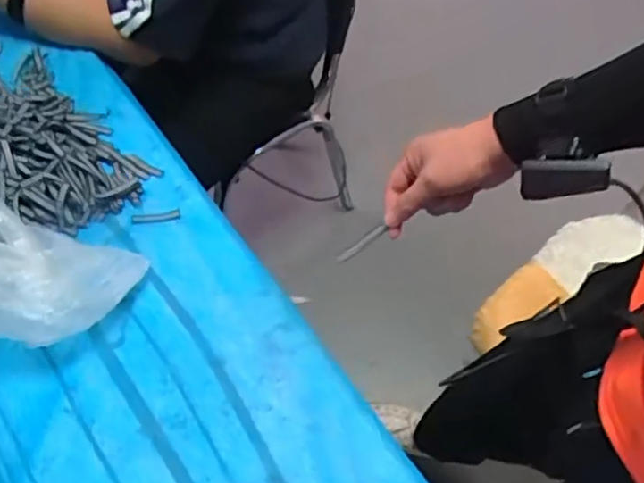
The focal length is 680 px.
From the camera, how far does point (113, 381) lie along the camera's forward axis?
0.690 metres

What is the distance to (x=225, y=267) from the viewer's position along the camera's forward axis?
0.759 metres

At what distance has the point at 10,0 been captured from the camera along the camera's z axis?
0.860m

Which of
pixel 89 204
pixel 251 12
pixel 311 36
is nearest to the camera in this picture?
pixel 89 204

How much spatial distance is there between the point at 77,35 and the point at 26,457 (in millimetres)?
533

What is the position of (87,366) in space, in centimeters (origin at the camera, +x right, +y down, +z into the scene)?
(-24.5, 13.1, 69.5)

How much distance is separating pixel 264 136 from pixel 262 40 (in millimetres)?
186

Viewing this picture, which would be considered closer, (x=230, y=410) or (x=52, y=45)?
(x=230, y=410)

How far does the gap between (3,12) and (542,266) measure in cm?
87.3

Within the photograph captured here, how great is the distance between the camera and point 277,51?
1.099 metres

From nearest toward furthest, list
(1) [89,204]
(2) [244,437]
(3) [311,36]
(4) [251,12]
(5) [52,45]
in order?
(2) [244,437], (1) [89,204], (5) [52,45], (4) [251,12], (3) [311,36]

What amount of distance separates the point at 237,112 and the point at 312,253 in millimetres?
465

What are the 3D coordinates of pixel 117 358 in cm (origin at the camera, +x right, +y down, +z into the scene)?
(-21.7, 12.4, 70.6)

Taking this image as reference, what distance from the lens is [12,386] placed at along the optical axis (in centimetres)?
68.3

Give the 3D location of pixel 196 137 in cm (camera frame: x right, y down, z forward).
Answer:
(-20.2, -16.5, 109.5)

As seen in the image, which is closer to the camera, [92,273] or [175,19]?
[92,273]

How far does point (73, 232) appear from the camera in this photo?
2.522ft

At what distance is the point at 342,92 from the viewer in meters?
1.608

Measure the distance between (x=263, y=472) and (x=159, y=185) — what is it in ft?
1.167

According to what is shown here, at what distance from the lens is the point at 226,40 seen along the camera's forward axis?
1.000 m

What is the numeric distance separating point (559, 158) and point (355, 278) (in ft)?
3.271

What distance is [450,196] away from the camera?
633 mm

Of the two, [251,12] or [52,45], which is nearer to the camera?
[52,45]
